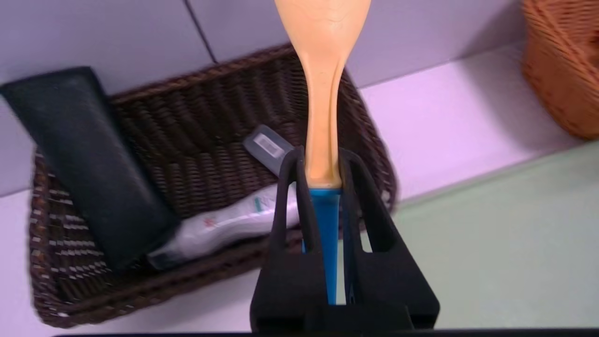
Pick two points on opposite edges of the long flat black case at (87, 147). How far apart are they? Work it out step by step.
Actual size ~ 17.4 cm
Opposite edges: (41, 74), (152, 249)
Apparent size = sqrt((152 - 41)**2 + (249 - 74)**2) = 207 px
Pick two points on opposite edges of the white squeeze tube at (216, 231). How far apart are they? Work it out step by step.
Actual size ~ 3.5 cm
Opposite edges: (208, 211), (222, 246)
Apparent size = sqrt((222 - 208)**2 + (246 - 211)**2) = 38 px
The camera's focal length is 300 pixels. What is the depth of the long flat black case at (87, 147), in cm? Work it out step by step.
Depth = focal length * actual size / apparent size = 300 * 17.4 / 207 = 25.2 cm
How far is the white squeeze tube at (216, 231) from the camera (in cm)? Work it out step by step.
Depth = focal length * actual size / apparent size = 300 * 3.5 / 38 = 27.6 cm
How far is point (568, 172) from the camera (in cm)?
31.7
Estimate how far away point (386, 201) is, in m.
0.233
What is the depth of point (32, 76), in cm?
25.2
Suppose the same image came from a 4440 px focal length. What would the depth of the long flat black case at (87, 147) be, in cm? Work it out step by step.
Depth = focal length * actual size / apparent size = 4440 * 17.4 / 207 = 373.2 cm
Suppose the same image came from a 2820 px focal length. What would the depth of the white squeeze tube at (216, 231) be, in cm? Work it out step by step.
Depth = focal length * actual size / apparent size = 2820 * 3.5 / 38 = 259.7 cm
